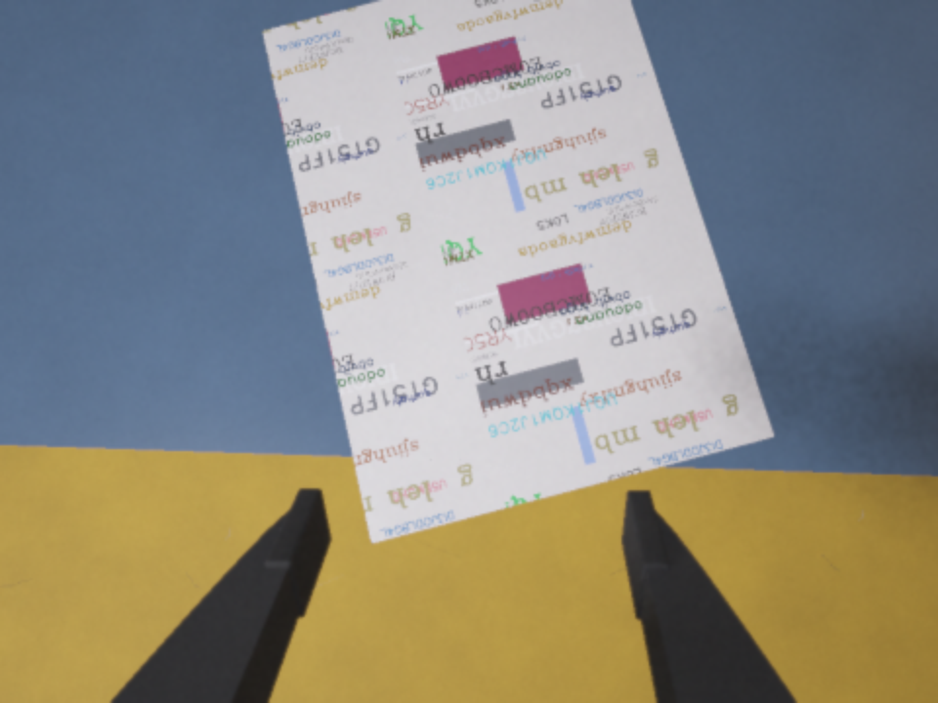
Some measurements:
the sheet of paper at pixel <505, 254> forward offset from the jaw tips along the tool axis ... 21.2cm
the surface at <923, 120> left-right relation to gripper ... Right
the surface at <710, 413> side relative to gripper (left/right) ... Right
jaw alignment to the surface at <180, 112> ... Left: 18.4cm, up: 4.8cm
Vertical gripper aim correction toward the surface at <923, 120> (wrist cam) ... Up
